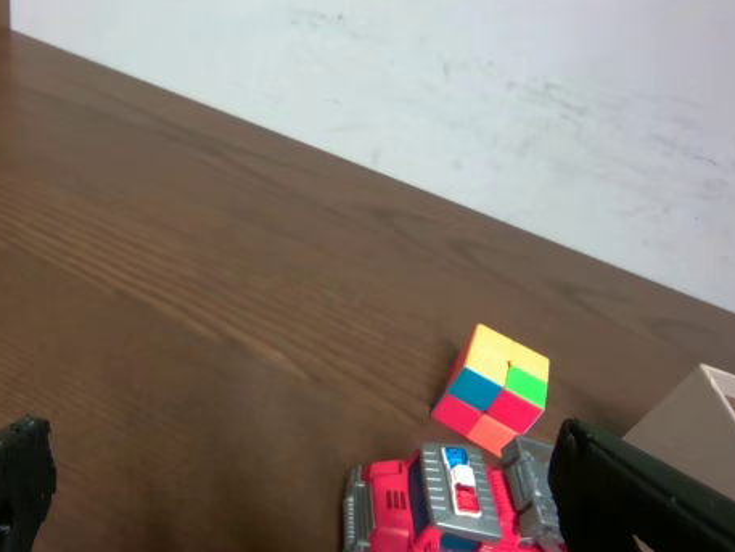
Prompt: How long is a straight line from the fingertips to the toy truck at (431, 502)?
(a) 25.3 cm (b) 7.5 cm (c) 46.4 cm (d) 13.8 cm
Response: d

